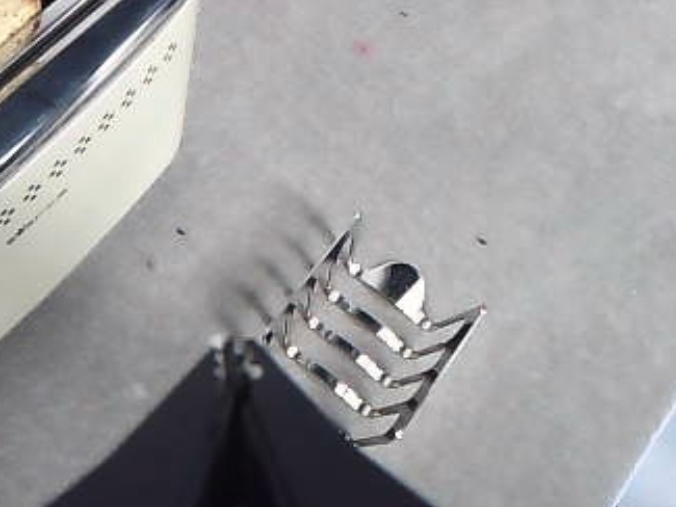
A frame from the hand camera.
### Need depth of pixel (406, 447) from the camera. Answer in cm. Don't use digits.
Forty-nine centimetres.

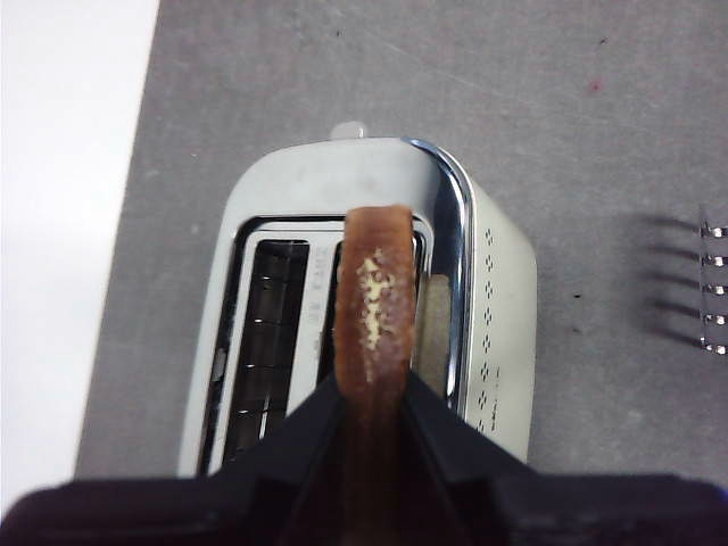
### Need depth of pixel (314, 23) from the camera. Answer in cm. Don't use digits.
Fifty-three centimetres.

